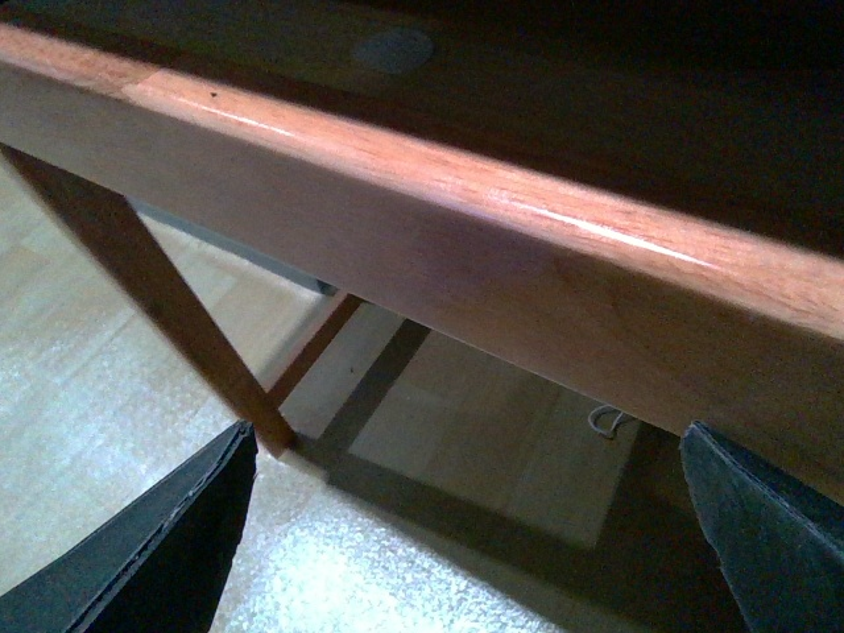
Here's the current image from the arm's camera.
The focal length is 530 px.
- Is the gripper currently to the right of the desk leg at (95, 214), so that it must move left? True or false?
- true
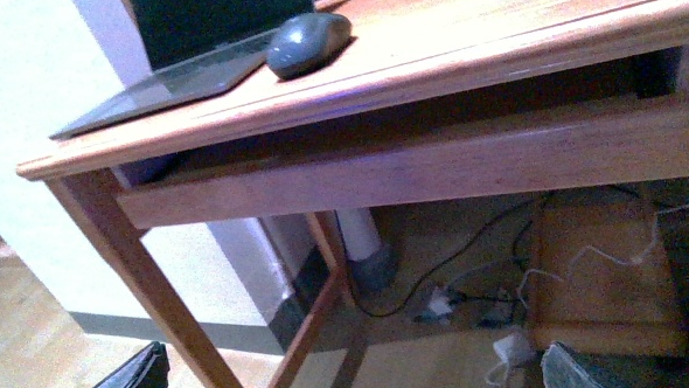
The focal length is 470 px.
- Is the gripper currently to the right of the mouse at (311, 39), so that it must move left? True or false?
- true
